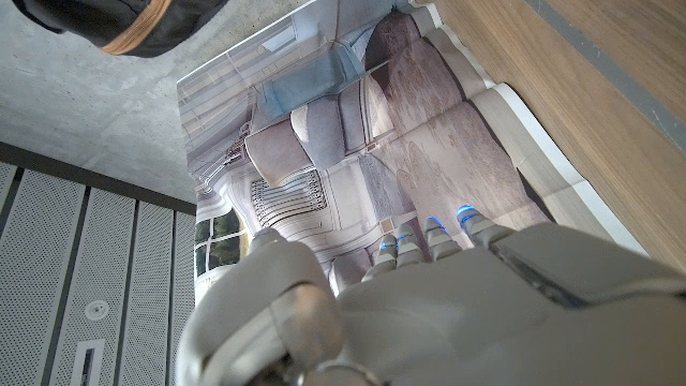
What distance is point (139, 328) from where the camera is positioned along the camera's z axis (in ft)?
3.48

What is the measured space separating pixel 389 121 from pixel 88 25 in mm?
463

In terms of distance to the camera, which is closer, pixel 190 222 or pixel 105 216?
pixel 105 216

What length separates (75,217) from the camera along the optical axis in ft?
3.37

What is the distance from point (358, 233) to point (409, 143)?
8.09 inches

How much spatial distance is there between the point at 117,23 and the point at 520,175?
55.1cm

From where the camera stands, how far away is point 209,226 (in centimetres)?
74.0

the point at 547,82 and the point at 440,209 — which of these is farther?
the point at 440,209

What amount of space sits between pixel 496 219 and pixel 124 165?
5.052 feet

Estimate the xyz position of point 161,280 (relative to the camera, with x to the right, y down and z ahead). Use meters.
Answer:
(-0.933, 0.354, 1.213)

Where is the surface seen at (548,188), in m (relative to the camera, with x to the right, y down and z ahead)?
(0.296, -0.022, 0.344)

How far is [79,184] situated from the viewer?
1083mm

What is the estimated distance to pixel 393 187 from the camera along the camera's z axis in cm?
48.7

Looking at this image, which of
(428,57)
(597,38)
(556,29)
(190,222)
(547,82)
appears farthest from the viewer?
(190,222)

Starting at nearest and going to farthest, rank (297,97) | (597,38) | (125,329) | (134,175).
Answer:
(597,38) < (297,97) < (125,329) < (134,175)

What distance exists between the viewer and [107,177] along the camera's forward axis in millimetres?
1191

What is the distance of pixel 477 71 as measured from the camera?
475 mm

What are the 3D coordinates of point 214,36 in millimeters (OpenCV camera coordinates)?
(-448, -535, 823)

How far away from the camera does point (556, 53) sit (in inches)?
11.24

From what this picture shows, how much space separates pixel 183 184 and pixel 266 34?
0.99m

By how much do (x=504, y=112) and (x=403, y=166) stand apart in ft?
0.62

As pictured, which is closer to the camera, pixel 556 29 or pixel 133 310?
pixel 556 29

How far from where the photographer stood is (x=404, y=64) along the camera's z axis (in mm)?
544
